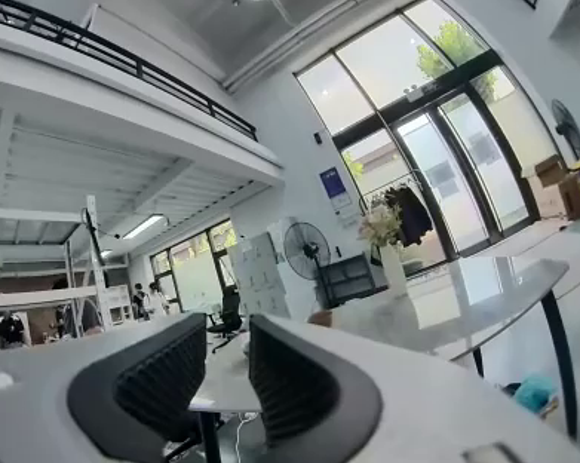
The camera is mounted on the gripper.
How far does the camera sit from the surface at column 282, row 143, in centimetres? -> Depth: 408.3 centimetres.
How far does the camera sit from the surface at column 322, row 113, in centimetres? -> Depth: 402.9 centimetres.
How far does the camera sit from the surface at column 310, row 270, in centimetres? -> Depth: 344.5 centimetres.
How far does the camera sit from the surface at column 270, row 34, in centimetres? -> Depth: 382.7 centimetres.
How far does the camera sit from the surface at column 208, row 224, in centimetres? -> Depth: 500.8 centimetres.
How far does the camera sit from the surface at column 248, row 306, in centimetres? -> Depth: 391.5 centimetres.
